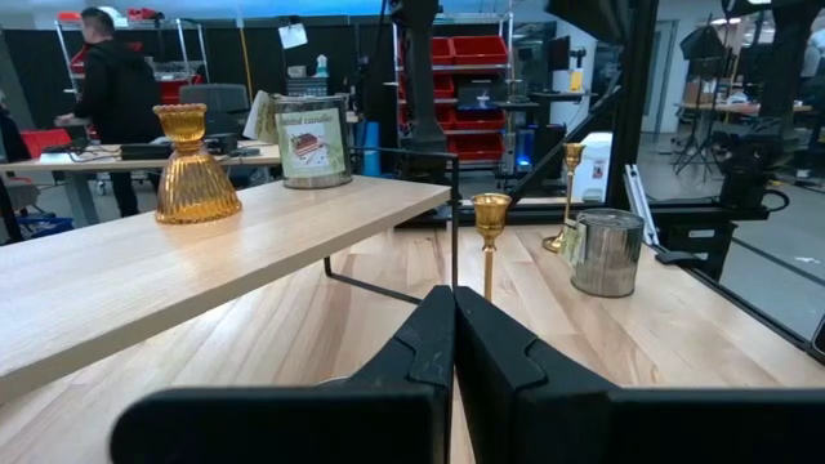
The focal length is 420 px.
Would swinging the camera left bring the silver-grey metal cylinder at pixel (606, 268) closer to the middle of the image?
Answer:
no
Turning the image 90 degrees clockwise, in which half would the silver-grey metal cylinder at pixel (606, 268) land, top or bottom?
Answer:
bottom
